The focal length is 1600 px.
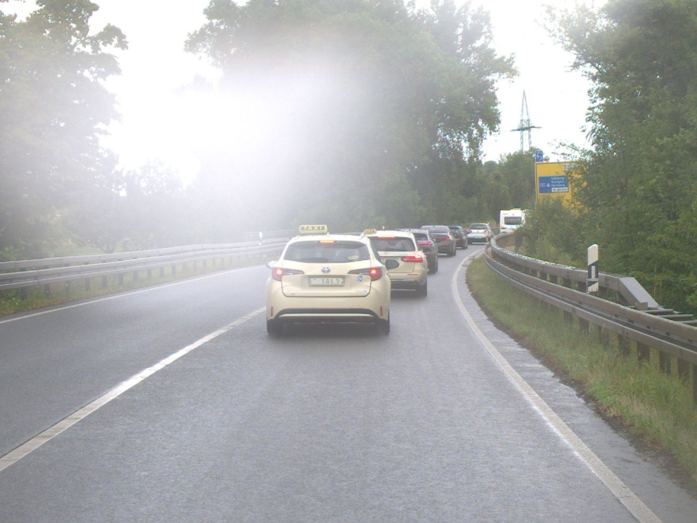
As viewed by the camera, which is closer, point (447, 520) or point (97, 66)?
point (447, 520)

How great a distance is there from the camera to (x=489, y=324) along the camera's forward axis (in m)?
25.9

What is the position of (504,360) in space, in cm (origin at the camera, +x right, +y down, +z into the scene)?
(181, 113, 1852)

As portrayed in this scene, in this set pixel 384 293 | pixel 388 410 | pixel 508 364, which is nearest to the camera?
pixel 388 410

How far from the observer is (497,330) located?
2407 centimetres

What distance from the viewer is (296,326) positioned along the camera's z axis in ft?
72.4

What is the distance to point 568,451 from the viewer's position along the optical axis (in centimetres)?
1100

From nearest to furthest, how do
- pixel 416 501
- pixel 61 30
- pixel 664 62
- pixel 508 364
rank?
pixel 416 501
pixel 508 364
pixel 664 62
pixel 61 30

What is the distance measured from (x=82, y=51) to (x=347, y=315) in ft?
84.3

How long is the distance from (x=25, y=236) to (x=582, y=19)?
51.5 ft

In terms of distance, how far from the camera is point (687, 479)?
985 cm

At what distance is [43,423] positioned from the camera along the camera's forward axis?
12.5 meters

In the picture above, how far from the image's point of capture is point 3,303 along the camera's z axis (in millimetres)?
31259

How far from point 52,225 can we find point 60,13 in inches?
261

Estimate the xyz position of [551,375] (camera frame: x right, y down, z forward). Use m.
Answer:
(2.09, 1.17, 16.47)

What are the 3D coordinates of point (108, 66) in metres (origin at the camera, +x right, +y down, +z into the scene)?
(-6.73, -5.43, 44.94)

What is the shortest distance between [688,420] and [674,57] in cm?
2443

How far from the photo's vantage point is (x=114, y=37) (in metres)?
45.2

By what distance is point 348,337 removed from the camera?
73.9 ft

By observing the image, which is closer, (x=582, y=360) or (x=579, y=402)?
(x=579, y=402)

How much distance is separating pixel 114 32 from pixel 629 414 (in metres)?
35.0

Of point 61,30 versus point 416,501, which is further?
point 61,30

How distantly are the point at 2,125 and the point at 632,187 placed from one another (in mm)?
16395
